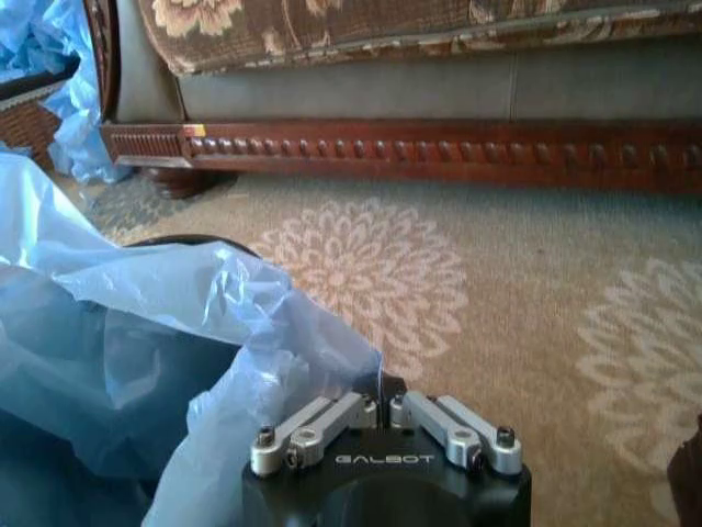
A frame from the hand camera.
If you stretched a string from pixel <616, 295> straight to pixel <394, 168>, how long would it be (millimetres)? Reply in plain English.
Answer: Measured point to point, pixel <616, 295> and pixel <394, 168> are 391 millimetres apart.
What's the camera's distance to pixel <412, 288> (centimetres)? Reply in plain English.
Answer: The distance between the lens and pixel <412, 288> is 60.7 centimetres.
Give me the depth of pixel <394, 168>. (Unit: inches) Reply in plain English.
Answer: The distance between the lens and pixel <394, 168> is 26.6 inches.
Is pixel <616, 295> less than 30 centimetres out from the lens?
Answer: no
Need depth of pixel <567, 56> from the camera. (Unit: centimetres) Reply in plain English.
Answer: Measured from the camera, pixel <567, 56> is 52.3 centimetres away.
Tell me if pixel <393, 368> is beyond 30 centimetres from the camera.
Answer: yes
